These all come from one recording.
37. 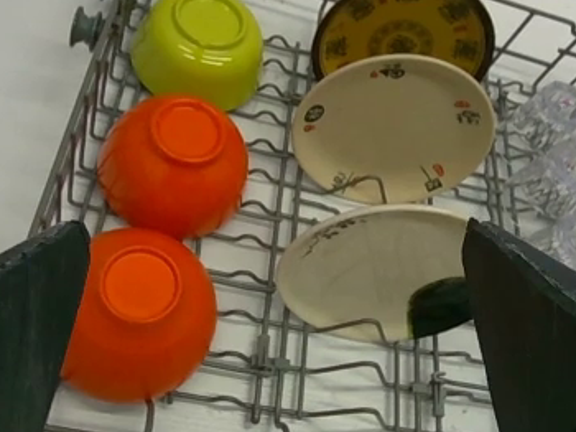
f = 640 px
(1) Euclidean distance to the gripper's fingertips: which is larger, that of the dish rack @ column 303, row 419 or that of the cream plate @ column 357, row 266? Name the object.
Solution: the dish rack
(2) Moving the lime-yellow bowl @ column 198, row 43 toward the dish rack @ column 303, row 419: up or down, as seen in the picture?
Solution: down
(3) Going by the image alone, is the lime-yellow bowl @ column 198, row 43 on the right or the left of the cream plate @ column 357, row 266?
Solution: left
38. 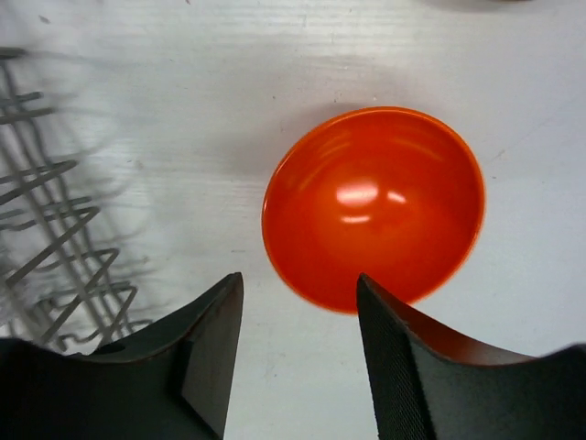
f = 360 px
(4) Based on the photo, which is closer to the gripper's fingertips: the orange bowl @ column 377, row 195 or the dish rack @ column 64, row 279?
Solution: the orange bowl
